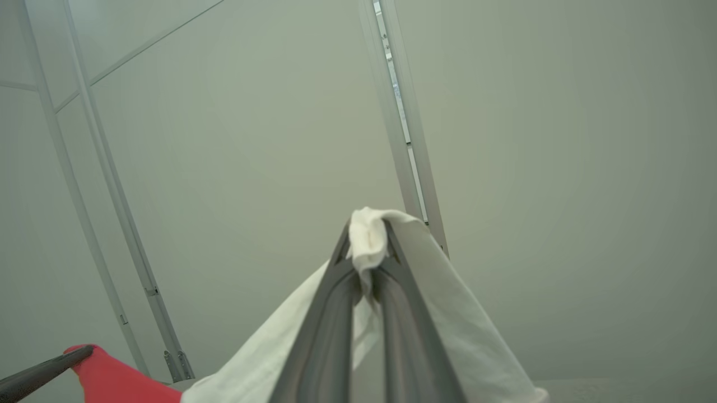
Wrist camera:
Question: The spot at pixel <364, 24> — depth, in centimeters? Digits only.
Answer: 64.4

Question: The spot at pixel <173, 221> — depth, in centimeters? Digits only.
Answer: 93.6

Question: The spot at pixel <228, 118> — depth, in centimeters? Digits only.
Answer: 80.0

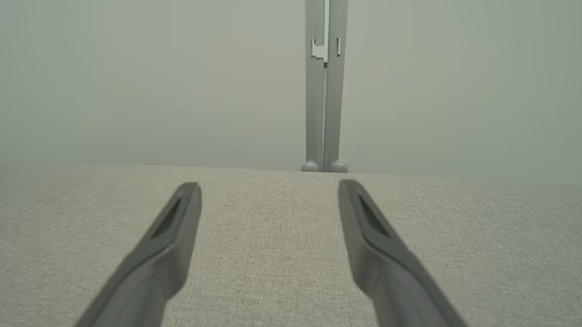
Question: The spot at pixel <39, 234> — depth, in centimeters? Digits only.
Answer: 34.9

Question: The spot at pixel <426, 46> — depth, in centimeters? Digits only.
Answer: 68.0

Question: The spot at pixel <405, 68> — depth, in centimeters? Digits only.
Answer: 70.2

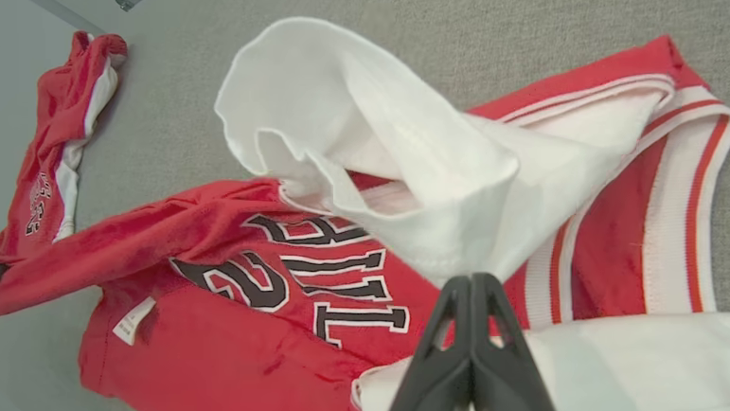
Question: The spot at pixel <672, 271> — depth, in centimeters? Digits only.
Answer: 14.4

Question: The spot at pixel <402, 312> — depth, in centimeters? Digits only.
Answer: 20.8

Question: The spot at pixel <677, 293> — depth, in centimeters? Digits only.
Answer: 14.1

